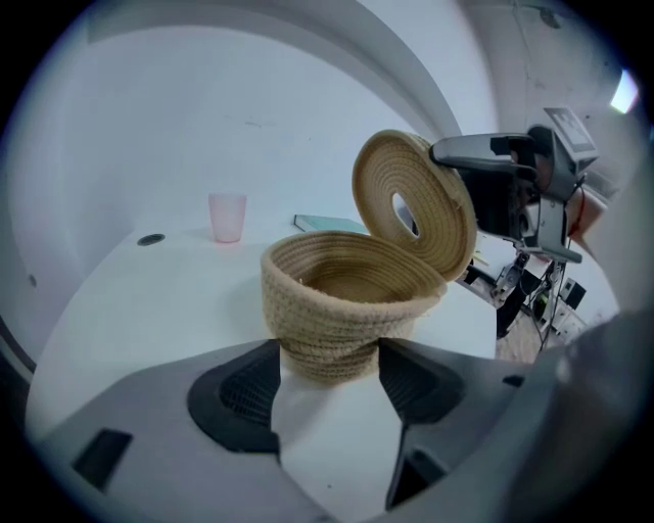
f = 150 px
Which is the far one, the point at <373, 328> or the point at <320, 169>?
point at <320, 169>

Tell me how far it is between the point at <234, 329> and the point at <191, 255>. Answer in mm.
192

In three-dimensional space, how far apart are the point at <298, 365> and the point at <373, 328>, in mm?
67

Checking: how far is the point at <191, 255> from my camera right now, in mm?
226

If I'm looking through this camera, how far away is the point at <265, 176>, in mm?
392

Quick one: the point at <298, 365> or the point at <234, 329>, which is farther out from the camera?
point at <234, 329>

